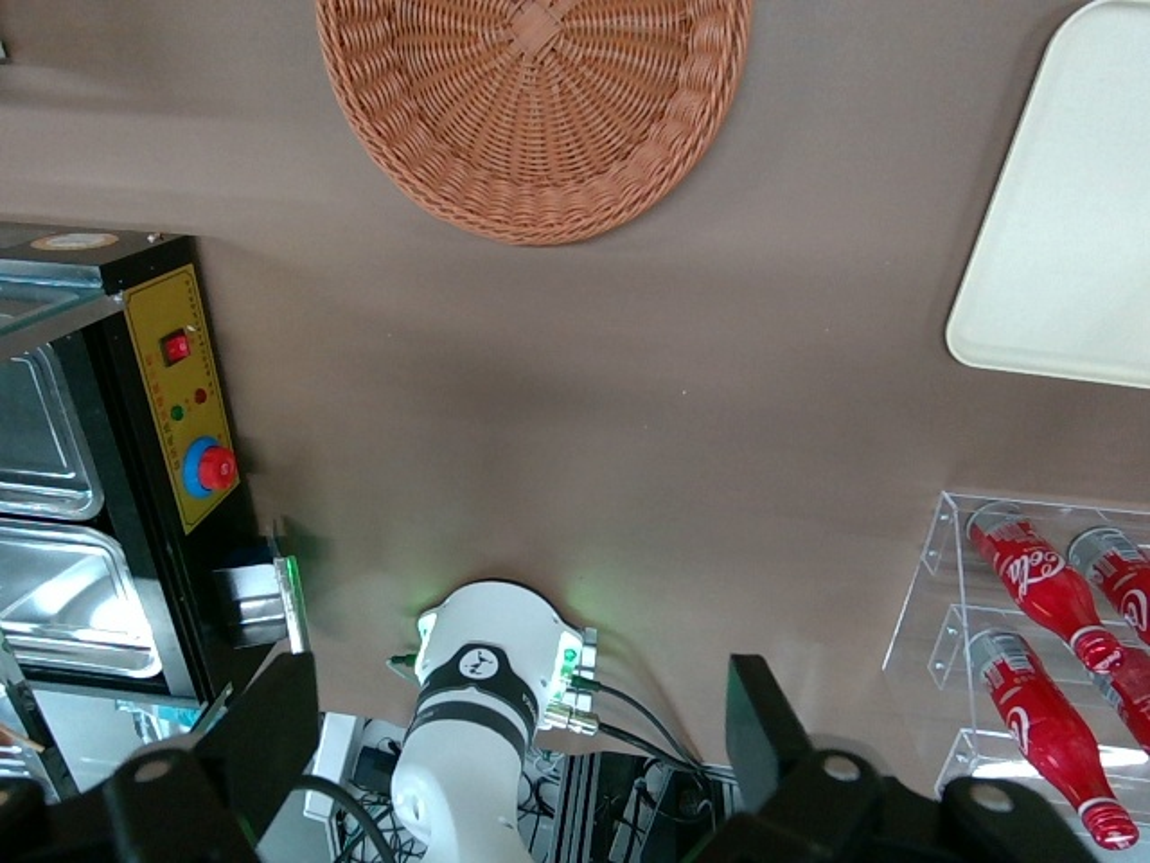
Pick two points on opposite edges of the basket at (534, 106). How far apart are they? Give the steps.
Real size ~ 26.8 cm
Edges: (349, 123), (721, 123)
Size in the image = 721 - 349 = 372 px
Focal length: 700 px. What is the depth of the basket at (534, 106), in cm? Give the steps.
Depth = focal length * real size / size in the image = 700 * 26.8 / 372 = 50.4 cm
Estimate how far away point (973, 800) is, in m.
0.095
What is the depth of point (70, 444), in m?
0.612
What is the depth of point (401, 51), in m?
0.523
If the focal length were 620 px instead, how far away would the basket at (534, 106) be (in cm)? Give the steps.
Depth = focal length * real size / size in the image = 620 * 26.8 / 372 = 44.7 cm
